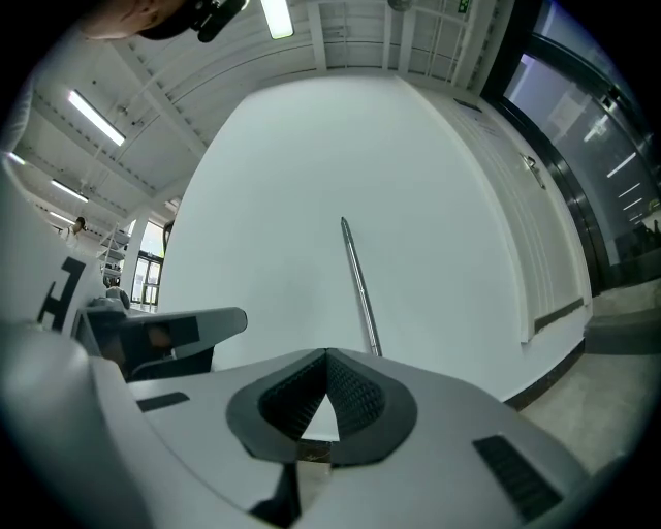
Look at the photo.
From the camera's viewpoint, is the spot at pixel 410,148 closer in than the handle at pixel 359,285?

No

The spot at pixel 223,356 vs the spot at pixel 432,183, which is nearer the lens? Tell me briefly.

Closer: the spot at pixel 223,356

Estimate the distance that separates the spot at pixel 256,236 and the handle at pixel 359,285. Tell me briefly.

Around 35.6 centimetres.

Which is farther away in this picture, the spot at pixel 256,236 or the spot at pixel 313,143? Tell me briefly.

The spot at pixel 313,143, it's more distant.

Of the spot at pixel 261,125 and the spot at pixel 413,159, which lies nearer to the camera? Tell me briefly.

The nearer one is the spot at pixel 413,159.

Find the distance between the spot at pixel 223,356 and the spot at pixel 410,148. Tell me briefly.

About 104.8 centimetres, straight-line.

